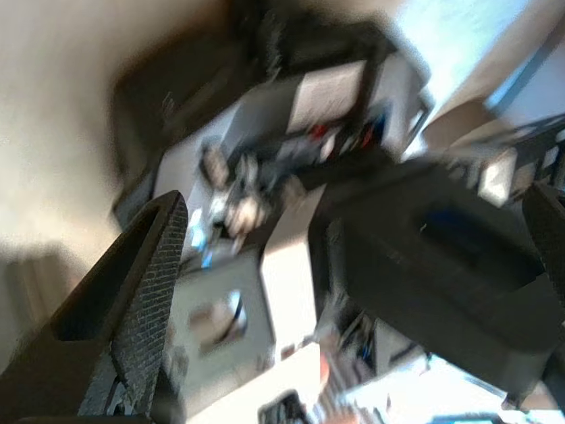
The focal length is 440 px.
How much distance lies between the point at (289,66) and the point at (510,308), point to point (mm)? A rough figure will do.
360

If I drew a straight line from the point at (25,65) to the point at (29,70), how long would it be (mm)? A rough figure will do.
10

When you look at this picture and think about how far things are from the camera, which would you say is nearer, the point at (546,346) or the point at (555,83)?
point at (546,346)

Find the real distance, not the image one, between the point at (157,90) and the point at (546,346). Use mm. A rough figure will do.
558

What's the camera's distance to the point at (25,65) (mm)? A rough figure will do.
651

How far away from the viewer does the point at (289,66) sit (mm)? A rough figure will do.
528

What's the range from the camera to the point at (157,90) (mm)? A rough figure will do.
629

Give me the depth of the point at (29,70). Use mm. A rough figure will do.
660

